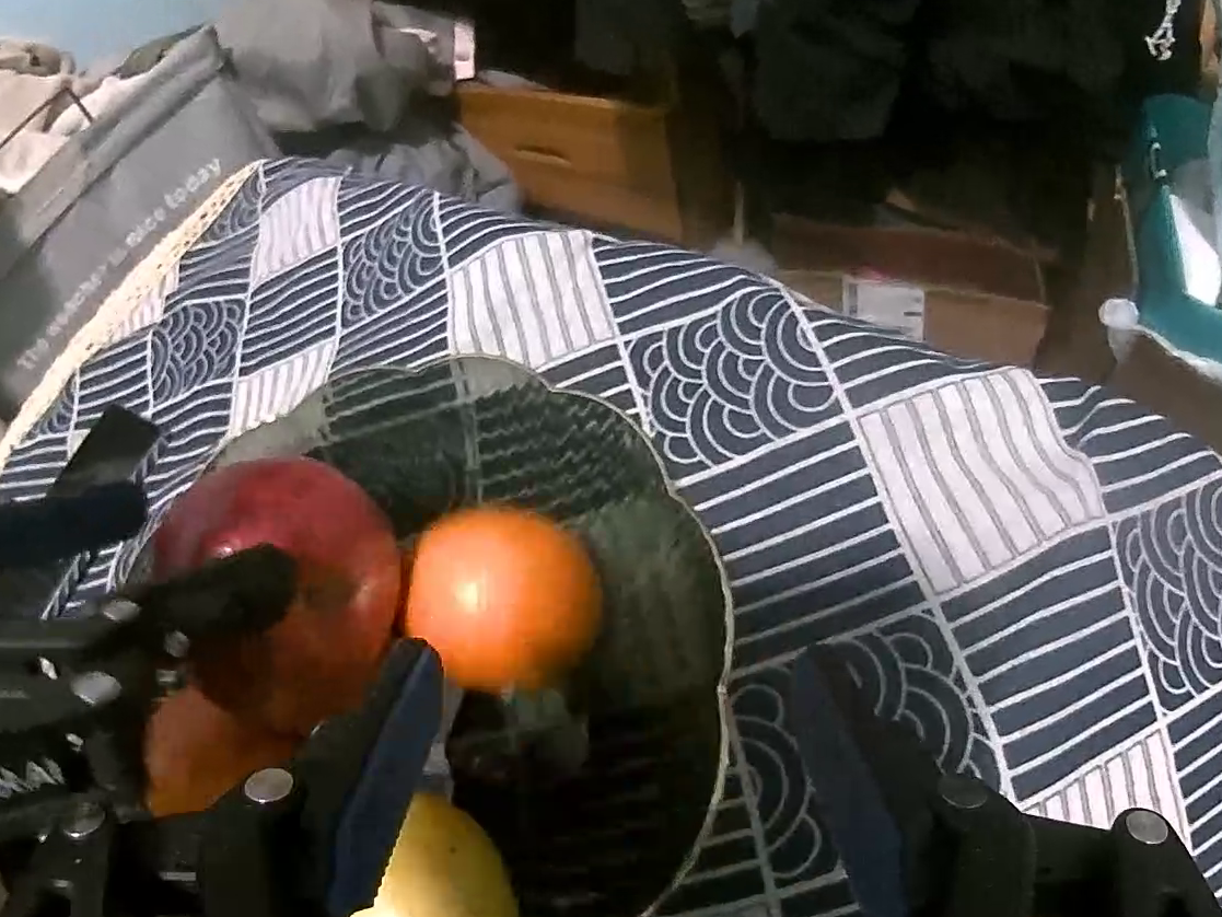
Pick the farther one: the red apple at (310, 669) or the small orange at (504, 590).
the small orange
The small orange at (504, 590) width? Report lengths in inches.
2.2 inches
Say how far the red apple at (310, 669) is from the small orange at (504, 590). Report lengths in inches.
2.2 inches
